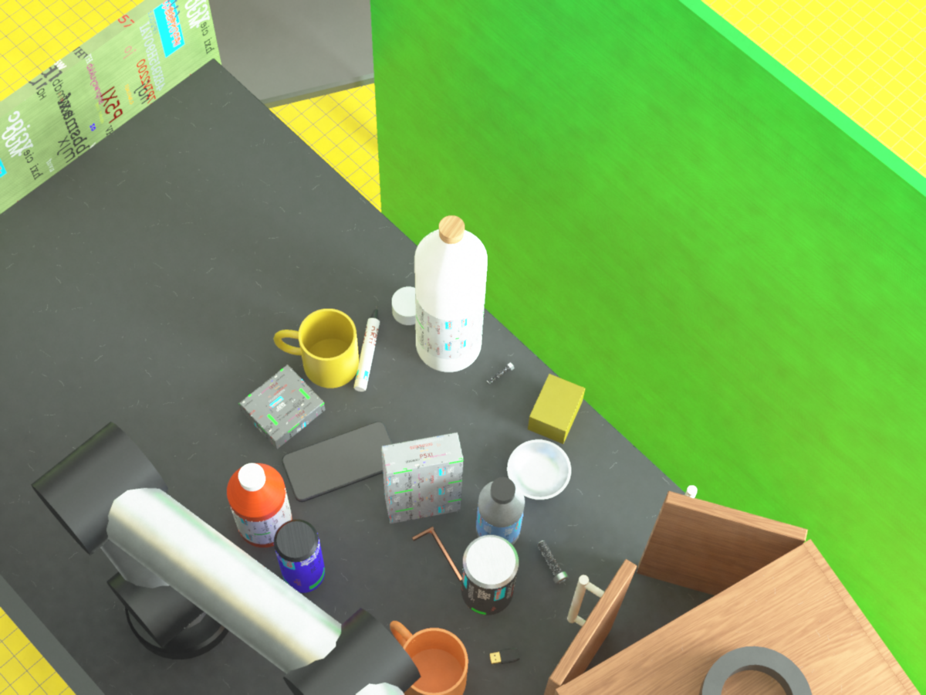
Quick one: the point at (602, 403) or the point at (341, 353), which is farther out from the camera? the point at (602, 403)
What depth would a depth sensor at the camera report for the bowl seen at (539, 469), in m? 1.99m
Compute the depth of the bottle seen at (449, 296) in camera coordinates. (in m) 1.85m
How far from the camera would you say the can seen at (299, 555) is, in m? 1.80m
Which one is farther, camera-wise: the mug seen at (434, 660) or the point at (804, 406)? the point at (804, 406)
